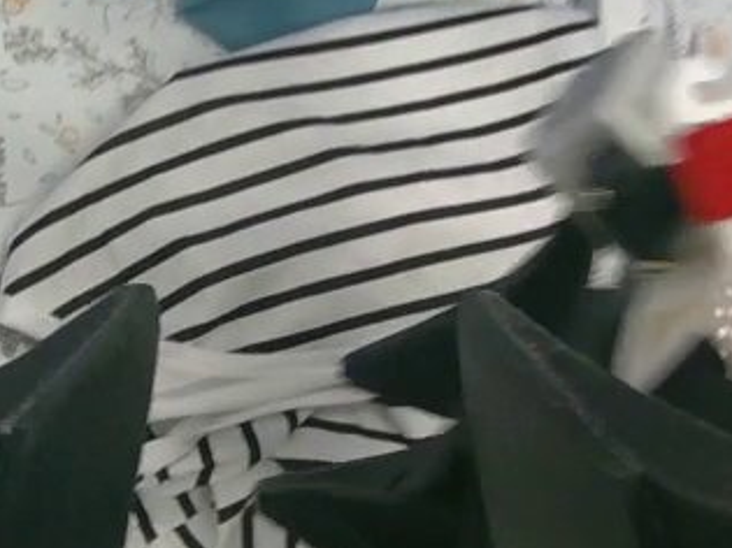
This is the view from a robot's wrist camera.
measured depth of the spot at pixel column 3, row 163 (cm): 37.9
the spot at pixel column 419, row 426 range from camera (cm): 38.9
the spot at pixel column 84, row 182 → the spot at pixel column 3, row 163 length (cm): 4.1
